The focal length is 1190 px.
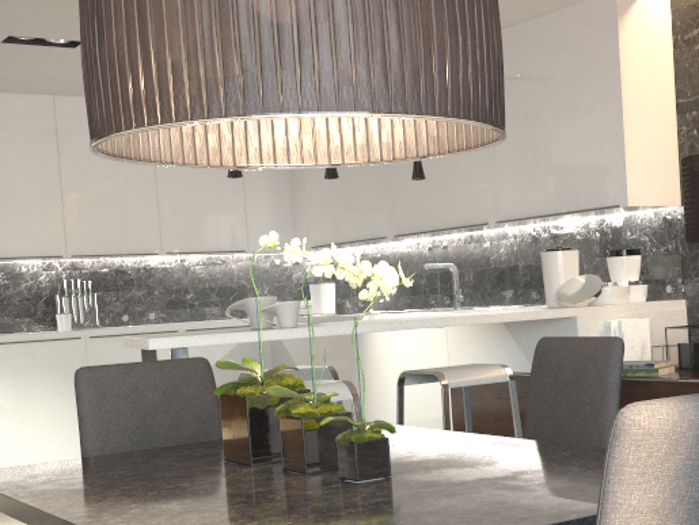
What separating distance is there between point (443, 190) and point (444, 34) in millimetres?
4929

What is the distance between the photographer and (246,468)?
2.57 m

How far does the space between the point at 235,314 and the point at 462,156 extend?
274 cm

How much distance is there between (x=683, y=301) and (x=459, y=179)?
1.67 m

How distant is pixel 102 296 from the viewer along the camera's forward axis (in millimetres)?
8568

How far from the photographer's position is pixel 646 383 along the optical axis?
5034 millimetres

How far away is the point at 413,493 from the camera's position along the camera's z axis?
6.80 feet

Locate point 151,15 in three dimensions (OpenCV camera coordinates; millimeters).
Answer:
(-322, -412, 2142)

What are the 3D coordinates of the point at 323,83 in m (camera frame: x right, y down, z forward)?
(-0.04, -0.30, 2.06)

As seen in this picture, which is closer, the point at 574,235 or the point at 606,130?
the point at 606,130

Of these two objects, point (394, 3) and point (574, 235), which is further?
point (574, 235)

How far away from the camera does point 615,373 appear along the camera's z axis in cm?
301

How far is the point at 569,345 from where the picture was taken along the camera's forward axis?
3.19 metres

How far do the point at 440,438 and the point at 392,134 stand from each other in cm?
80

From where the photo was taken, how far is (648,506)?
1368mm

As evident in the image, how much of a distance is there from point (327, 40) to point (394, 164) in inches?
217

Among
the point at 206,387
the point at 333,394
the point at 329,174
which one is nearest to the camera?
the point at 333,394

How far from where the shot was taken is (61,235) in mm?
8130

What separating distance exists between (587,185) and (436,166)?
1.41 meters

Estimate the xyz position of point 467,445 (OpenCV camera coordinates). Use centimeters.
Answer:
(26, 41, 266)

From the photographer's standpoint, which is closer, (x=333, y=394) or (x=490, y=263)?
(x=333, y=394)

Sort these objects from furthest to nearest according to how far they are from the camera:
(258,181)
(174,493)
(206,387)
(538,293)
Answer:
(258,181) → (538,293) → (206,387) → (174,493)

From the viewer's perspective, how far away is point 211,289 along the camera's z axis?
8922mm
